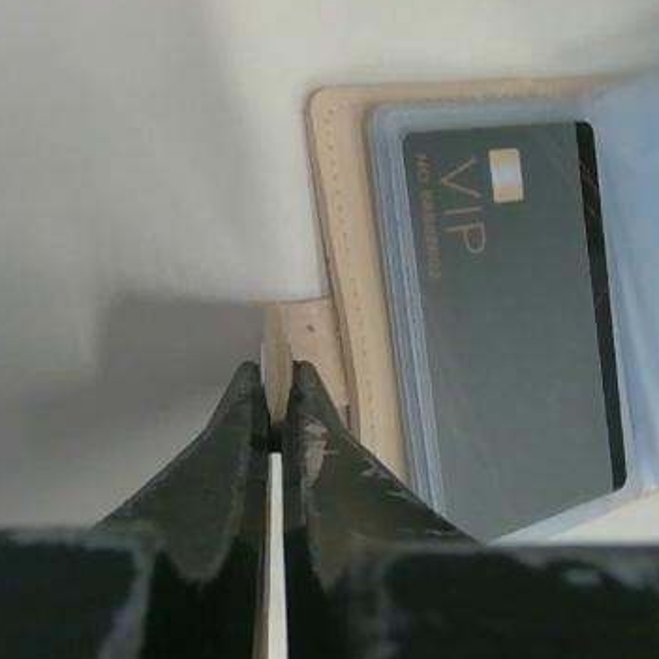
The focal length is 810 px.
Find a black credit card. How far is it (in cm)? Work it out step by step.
Position in the image: (505, 201)
Endpoints: (493, 128), (530, 522)
Span in pixels = √((530 − 493)² + (522 − 128)²) = 396 px
Real span ≈ 8.6 cm
Depth = focal length × real span / span in pixels = 810 × 8.6 / 396 = 17.6 cm
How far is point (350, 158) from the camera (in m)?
0.17
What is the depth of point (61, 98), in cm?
14.1
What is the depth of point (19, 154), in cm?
13.8
